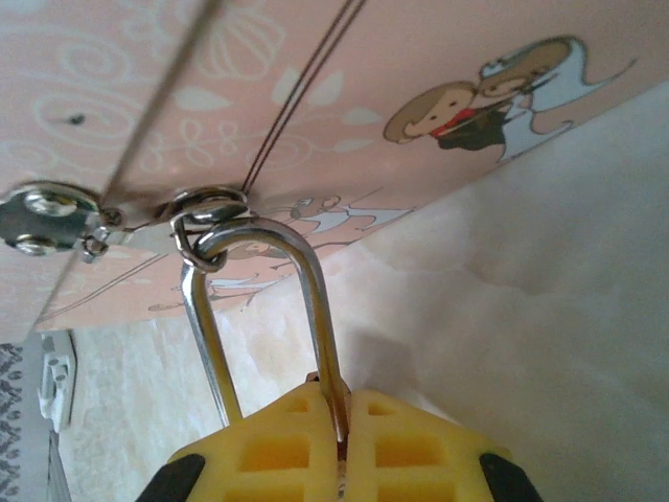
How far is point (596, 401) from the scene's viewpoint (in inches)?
2.90

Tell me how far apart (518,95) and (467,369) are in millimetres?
59

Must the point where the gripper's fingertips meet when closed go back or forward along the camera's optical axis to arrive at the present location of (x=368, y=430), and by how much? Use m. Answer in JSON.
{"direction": "back", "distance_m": 0.022}

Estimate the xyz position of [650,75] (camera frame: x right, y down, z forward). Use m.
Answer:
(0.050, -0.028, 0.064)

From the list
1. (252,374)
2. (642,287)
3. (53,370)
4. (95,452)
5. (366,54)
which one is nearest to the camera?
(366,54)

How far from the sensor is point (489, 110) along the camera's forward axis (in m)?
0.06

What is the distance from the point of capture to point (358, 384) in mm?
119

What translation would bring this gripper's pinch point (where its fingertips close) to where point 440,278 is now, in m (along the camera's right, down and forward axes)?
(0.025, -0.030, 0.005)

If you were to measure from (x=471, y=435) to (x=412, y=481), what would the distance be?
17mm

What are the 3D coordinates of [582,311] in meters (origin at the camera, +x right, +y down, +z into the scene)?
(0.046, 0.010, 0.075)

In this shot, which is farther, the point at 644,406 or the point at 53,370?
the point at 53,370

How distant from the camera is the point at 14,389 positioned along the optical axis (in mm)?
530

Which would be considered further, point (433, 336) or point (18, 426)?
point (18, 426)

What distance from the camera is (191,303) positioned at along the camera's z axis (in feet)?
0.26

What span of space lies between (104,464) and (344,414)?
36.5cm

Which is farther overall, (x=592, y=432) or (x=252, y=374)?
(x=252, y=374)

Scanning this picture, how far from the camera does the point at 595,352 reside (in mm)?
74

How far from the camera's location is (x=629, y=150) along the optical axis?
0.07 m

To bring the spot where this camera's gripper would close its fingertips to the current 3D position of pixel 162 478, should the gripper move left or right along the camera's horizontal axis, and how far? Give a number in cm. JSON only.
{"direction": "left", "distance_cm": 2.5}

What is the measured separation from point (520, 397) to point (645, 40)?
65 millimetres

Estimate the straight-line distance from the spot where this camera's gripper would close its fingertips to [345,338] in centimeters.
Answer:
3.2

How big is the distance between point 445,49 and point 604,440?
0.07m

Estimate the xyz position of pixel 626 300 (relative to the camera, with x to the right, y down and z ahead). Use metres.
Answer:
(0.050, 0.008, 0.070)

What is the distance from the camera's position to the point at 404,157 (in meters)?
0.07

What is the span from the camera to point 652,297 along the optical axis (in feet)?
0.22

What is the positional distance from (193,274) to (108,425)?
1.089 feet

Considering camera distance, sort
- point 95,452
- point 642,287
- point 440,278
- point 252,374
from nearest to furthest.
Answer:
point 642,287
point 440,278
point 252,374
point 95,452
